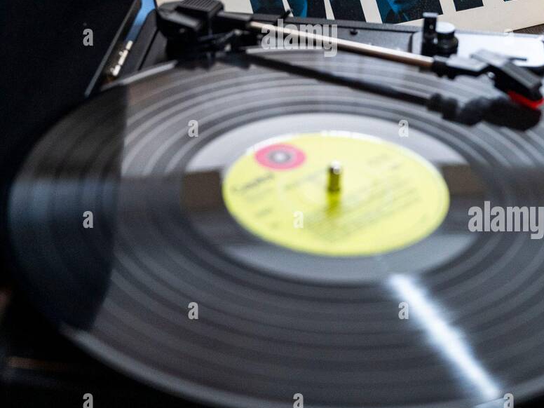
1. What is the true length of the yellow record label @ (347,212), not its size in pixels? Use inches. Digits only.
4.6
